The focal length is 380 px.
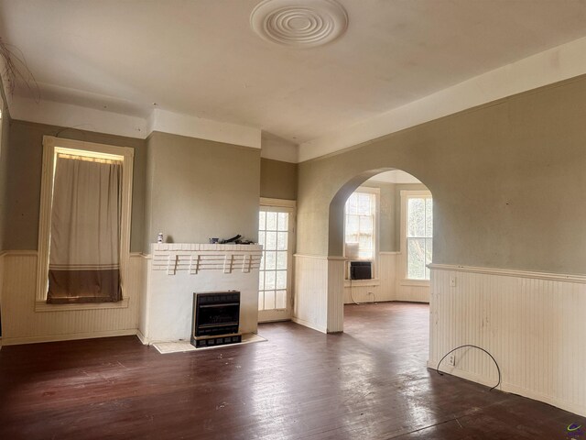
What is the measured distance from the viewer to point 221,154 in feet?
18.2

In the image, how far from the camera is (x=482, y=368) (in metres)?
3.70

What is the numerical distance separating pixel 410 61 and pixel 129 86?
122 inches

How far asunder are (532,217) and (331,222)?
2.95 meters

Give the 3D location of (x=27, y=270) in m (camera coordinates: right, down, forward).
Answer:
(-3.36, 0.64, 4.75)

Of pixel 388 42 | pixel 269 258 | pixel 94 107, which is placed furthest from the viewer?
pixel 269 258

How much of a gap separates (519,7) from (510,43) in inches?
21.2

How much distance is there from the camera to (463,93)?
400 cm

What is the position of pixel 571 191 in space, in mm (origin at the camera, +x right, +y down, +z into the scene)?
(2345, -243, 3164)

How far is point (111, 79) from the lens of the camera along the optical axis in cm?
416

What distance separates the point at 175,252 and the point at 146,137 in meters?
1.81

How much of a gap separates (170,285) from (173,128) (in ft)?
7.02

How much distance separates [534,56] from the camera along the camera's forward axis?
3412 mm

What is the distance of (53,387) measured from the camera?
3.41 meters

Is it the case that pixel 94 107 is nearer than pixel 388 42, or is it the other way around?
pixel 388 42

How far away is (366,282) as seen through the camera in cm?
862

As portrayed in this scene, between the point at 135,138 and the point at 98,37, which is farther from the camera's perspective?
the point at 135,138

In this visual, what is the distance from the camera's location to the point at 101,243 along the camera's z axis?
5.18 metres

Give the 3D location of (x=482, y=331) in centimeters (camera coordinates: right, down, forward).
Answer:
(187, 110, 373)

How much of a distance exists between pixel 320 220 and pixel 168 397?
3.54 m

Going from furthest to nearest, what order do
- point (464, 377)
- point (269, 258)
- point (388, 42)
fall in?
1. point (269, 258)
2. point (464, 377)
3. point (388, 42)

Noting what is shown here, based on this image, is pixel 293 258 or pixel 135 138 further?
pixel 293 258

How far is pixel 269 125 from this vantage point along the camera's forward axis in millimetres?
5641
